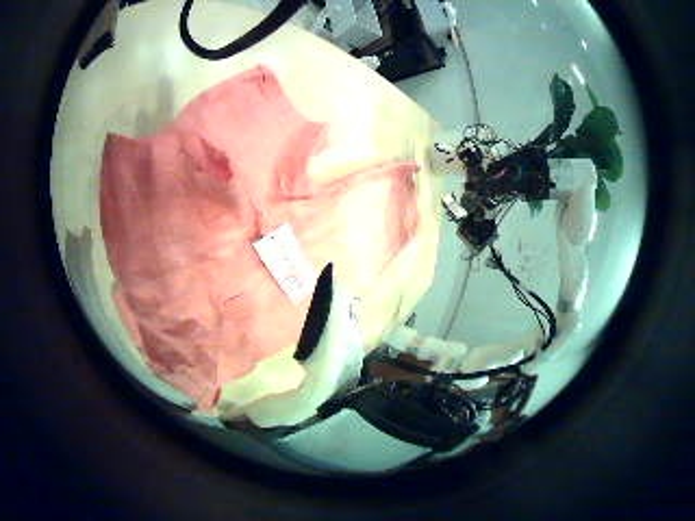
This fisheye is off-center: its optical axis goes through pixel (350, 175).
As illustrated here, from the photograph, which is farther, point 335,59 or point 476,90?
point 476,90

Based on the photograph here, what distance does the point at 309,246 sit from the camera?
0.186 meters

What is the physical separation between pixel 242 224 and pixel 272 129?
0.353 ft

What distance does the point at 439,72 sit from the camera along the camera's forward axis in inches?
41.38

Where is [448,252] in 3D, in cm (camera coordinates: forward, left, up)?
(101.7, -71.8, -56.2)

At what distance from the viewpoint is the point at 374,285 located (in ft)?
1.072

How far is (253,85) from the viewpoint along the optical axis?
14.8 cm

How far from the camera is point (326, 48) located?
22.7cm

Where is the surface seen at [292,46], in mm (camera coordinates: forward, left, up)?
(185, 81, 182)

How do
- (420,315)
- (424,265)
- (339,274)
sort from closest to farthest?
1. (339,274)
2. (424,265)
3. (420,315)

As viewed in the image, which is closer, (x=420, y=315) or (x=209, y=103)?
(x=209, y=103)

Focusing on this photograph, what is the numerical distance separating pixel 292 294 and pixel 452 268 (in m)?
1.295

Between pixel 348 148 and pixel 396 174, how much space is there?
0.150 metres

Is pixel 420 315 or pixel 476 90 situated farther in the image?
pixel 420 315

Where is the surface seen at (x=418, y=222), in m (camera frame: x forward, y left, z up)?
(0.472, -0.208, -0.143)

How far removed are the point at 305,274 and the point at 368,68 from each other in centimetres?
37.2

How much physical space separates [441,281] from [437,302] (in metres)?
0.228

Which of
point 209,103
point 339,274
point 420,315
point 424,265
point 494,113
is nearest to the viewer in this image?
point 209,103

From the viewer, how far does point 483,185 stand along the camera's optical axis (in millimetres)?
224

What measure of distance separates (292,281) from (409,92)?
1.486m

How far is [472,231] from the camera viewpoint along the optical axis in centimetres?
25.0

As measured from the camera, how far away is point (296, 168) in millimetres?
178

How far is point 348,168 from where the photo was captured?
0.264 meters
